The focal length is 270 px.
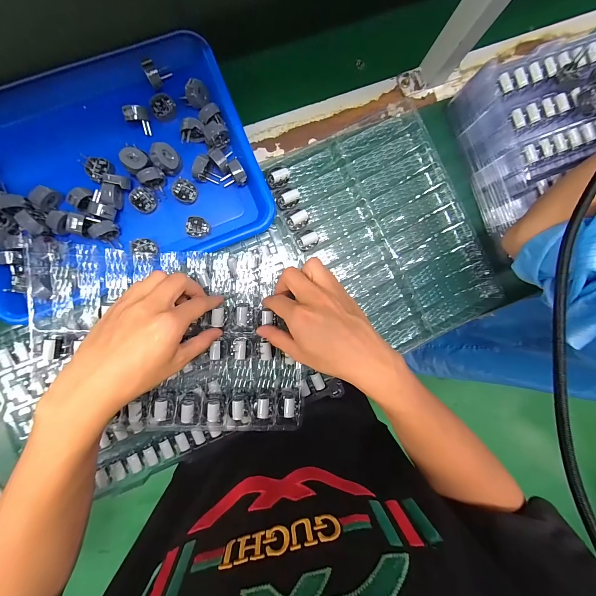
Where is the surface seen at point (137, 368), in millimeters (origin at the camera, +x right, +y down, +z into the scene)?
(-127, 56, 217)

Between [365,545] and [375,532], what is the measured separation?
16mm

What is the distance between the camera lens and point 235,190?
346 millimetres

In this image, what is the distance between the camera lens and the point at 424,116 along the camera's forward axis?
38.5cm

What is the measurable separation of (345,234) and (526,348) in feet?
1.21

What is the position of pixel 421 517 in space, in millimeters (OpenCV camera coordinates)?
(105, 186, 232)

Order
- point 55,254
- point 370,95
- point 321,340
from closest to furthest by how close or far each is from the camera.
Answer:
1. point 321,340
2. point 55,254
3. point 370,95

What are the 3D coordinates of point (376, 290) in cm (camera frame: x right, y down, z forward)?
(10.5, -1.0, 36.5)

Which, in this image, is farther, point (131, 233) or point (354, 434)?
point (354, 434)

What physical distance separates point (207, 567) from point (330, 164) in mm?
423

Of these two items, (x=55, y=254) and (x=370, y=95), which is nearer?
(x=55, y=254)

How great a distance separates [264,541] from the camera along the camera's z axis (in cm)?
21.9

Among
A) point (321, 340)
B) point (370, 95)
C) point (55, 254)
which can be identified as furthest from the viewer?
point (370, 95)

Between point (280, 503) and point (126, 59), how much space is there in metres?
0.49

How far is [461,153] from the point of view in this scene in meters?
0.38

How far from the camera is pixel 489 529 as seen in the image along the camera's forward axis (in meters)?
0.21

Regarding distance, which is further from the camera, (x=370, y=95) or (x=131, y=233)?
(x=370, y=95)

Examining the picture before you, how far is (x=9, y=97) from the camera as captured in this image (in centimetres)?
30.9

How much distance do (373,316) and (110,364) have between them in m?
0.29

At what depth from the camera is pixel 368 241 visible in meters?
0.36

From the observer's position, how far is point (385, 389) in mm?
249

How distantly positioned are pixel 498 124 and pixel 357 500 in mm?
432

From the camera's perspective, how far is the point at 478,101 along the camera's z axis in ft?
1.07
